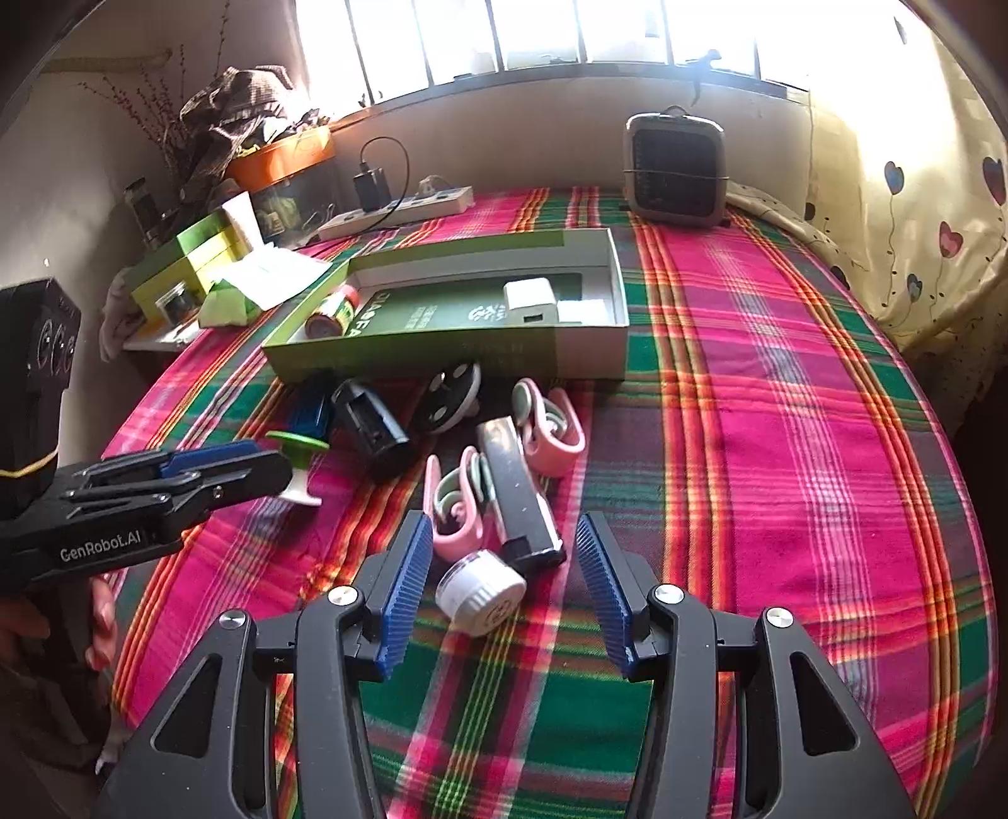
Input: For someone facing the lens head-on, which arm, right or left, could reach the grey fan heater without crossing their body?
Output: left
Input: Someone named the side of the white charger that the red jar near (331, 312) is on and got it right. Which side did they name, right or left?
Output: left
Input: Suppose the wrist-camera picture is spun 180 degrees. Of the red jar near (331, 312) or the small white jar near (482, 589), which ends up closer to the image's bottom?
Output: the red jar
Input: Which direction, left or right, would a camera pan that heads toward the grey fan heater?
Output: right
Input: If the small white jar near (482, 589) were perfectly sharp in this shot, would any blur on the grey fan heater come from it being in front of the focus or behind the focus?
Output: behind the focus
